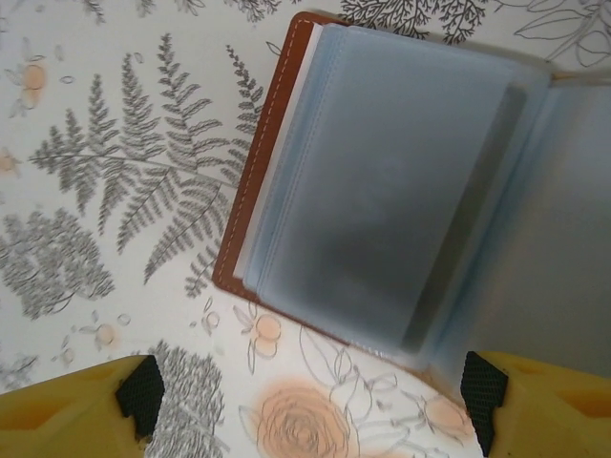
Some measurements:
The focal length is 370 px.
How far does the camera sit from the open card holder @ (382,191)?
approximately 0.117 metres
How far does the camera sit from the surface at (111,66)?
approximately 0.156 metres
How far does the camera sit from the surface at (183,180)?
approximately 0.151 metres
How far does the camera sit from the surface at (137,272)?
approximately 0.161 metres
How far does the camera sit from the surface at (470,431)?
approximately 0.127 metres
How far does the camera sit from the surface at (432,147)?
approximately 0.111 metres
